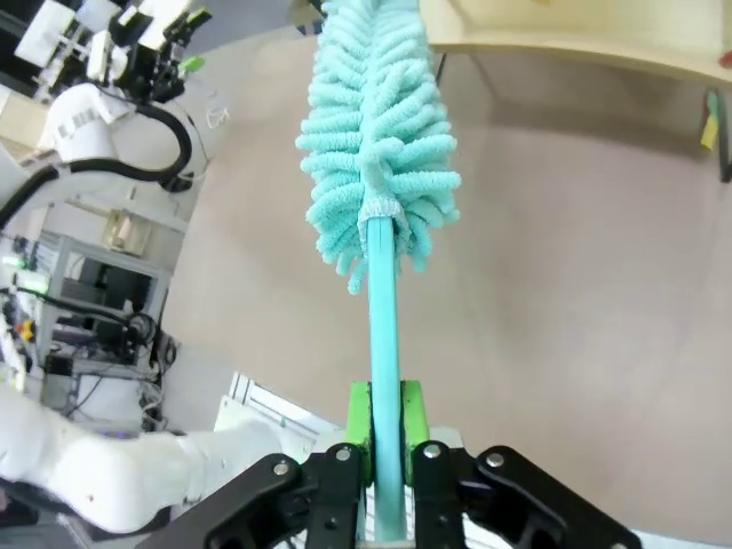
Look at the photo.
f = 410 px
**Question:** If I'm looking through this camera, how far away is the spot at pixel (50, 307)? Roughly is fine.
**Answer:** 1.46 metres

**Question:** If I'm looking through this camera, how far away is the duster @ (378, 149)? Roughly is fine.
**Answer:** 0.14 metres

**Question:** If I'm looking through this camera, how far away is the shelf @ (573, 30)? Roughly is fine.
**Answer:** 0.28 metres

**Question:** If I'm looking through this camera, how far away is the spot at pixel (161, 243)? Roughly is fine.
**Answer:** 2.19 metres

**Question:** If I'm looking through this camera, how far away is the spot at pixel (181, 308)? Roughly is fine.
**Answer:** 0.68 metres

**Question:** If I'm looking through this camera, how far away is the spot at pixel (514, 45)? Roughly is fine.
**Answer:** 0.30 metres

